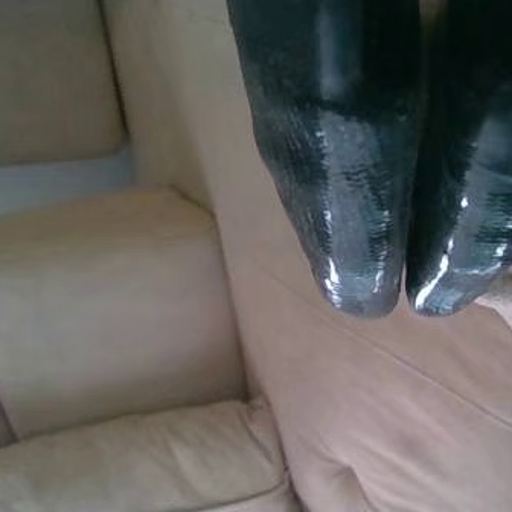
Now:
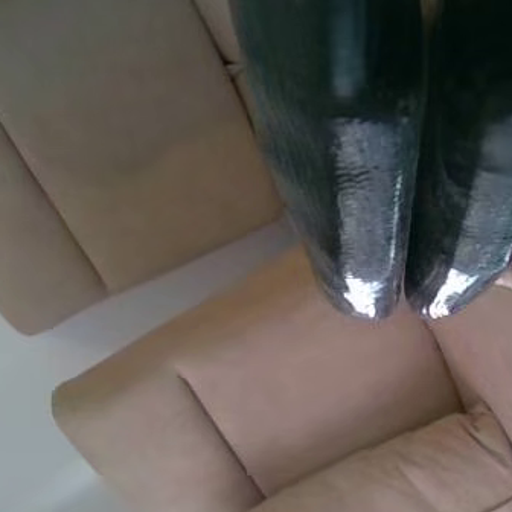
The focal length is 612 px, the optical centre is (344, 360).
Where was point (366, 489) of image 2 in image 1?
[127, 454]
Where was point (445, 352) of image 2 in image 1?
[241, 338]
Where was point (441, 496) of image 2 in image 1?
[200, 476]
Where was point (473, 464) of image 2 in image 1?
[239, 452]
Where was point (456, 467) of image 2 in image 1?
[222, 451]
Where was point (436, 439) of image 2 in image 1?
[210, 421]
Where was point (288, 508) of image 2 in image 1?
[39, 456]
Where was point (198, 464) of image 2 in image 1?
out of view
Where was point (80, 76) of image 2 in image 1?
out of view
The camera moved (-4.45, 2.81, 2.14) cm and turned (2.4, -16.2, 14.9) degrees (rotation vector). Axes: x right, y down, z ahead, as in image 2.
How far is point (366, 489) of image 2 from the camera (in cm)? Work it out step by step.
In image 1: (127, 454)
Lens distortion: small
Without the rotation = (127, 454) rotated by (-2.4, 16.2, -14.9) degrees = (338, 504)
Parallax in x = 338 - 366 = -28 px
Pixels from centre = 338 - 344 = -6 px
Depth = (focal length * move right - pixels from centre * move ahead) / parallax = (612 * (-4.45) - (-6) * 2.14) / (-28) = (-2723.4 - (-12.84)) / (-28) = -2710.56 / (-28) = 96.8 cm
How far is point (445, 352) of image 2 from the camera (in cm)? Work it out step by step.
In image 1: (241, 338)
Lens distortion: small
Without the rotation = (241, 338) rotated by (-2.4, 16.2, -14.9) degrees = (415, 368)
Parallax in x = 415 - 445 = -30 px
Pixels from centre = 415 - 344 = 71 px
Depth = (focal length * move right - pixels from centre * move ahead) / parallax = (612 * (-4.45) - 71 * 2.14) / (-30) = (-2723.4 - 151.94) / (-30) = -2875.34 / (-30) = 95.8 cm
